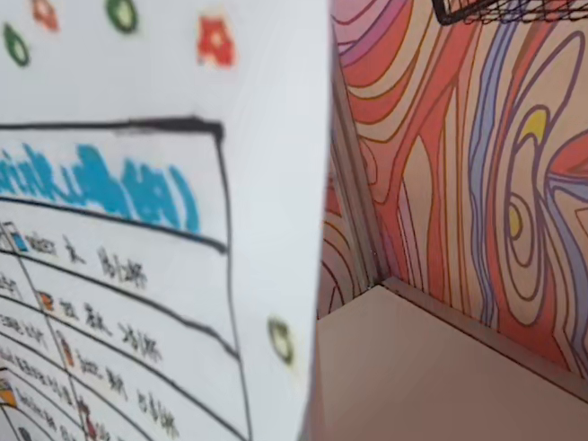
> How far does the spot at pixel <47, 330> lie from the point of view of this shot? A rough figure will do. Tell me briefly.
That's 14 cm.
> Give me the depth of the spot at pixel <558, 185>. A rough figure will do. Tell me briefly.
Its depth is about 58 cm.
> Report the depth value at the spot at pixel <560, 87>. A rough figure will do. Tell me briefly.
Looks like 54 cm.
